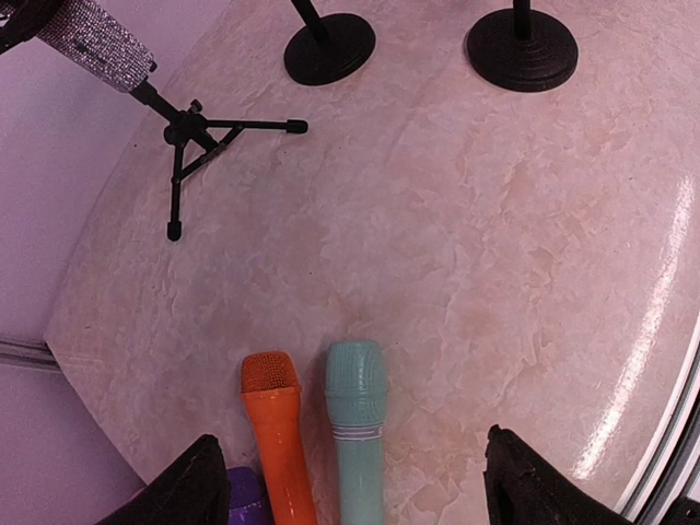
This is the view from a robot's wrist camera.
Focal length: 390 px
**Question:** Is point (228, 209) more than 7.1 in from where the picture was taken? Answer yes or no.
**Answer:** Yes

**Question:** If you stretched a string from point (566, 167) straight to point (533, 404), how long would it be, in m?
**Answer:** 0.189 m

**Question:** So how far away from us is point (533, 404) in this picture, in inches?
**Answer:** 9.6 in

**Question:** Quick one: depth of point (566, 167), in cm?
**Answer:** 27.9 cm

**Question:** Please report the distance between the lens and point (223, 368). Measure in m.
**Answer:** 0.340 m

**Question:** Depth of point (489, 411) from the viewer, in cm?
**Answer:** 25.4 cm

